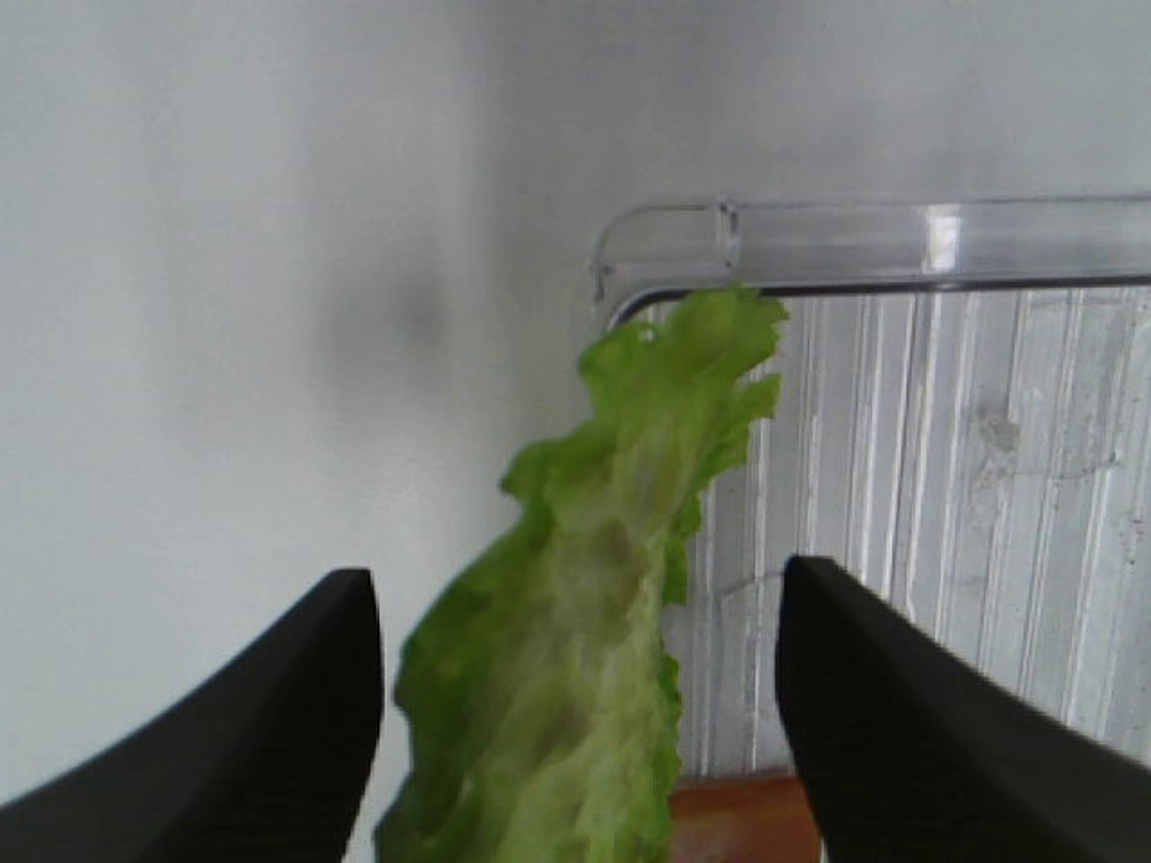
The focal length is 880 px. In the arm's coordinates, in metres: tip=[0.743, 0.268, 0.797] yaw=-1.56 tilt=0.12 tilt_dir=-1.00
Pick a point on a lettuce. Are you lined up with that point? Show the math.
Lettuce: pixel (536, 691)
Going straight down, the gripper lands at: (571, 625)
Gap right in the picture ≈ -0.006 m
Gap up in the picture ≈ -0.001 m
Picture right, in the arm's axes = (cos(yaw), sin(yaw)) = (cos(-1.56), sin(-1.56)) = (0.011, -1.000)
Picture up, in the arm's axes = (-sin(yaw), cos(yaw)) = (1.000, 0.011)
Move = gap right · picture right + gap up · picture up = -0.006 · (0.011, -1.000) + (-0.001) · (1.000, 0.011) = (-0.001, 0.006) m
New position = tip + move = (0.743, 0.268) + (-0.001, 0.006) = (0.742, 0.274) m
Distance to move = √((-0.001)² + 0.006²) = 0.006 m
Lined up (within 0.02 m)? 0.006 < 0.02, so yes
